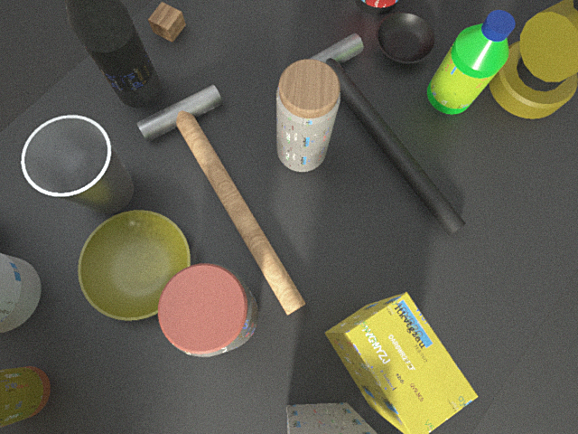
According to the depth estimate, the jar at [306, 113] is 0.40 m from the camera.
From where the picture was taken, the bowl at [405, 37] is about 0.60 m away.
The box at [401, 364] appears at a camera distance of 0.33 m.
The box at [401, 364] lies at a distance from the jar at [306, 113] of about 0.24 m.
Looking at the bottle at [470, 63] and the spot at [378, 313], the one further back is the bottle at [470, 63].
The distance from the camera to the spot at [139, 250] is 0.51 m.
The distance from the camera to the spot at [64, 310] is 0.49 m.
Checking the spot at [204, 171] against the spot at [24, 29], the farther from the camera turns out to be the spot at [24, 29].
